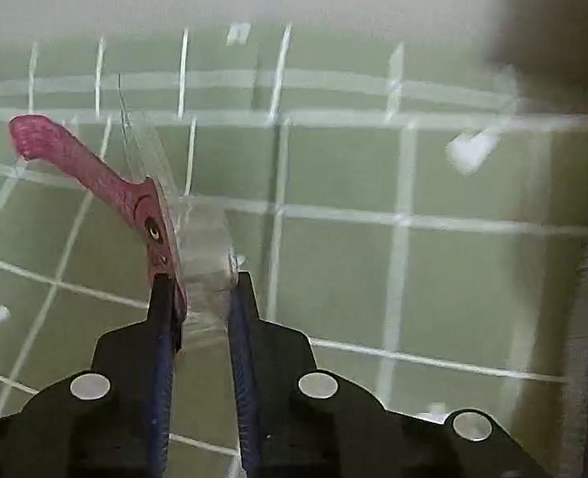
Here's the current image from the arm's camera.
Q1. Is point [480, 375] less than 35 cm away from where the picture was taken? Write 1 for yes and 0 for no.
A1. 1

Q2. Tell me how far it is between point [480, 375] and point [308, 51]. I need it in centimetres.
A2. 14.6 cm

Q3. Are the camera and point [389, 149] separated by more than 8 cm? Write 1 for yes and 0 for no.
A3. 1

